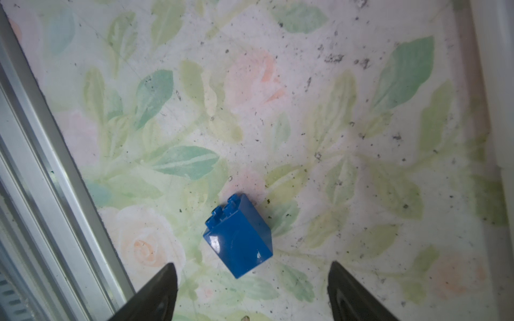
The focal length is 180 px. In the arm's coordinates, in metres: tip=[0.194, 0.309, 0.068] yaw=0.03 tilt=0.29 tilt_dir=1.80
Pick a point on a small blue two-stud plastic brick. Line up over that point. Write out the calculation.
Small blue two-stud plastic brick: pixel (238, 232)
Spot straight below the gripper: (255, 243)
Gap right in the picture ≈ -0.012 m
Gap up in the picture ≈ 0.007 m
Picture right, in the arm's axes = (cos(yaw), sin(yaw)) = (cos(0.03), sin(0.03)) = (1.000, 0.030)
Picture up, in the arm's axes = (-sin(yaw), cos(yaw)) = (-0.030, 1.000)
Move = gap right × picture right + gap up × picture up = -0.012 × (1.000, 0.030) + 0.007 × (-0.030, 1.000) = (-0.012, 0.007) m
New position = tip + move = (0.194, 0.309) + (-0.012, 0.007) = (0.182, 0.316) m
Length of the move = √((-0.012)² + 0.007²) = 0.014 m
Lined up before moving (within 0.02 m)? 0.014 < 0.02, so yes
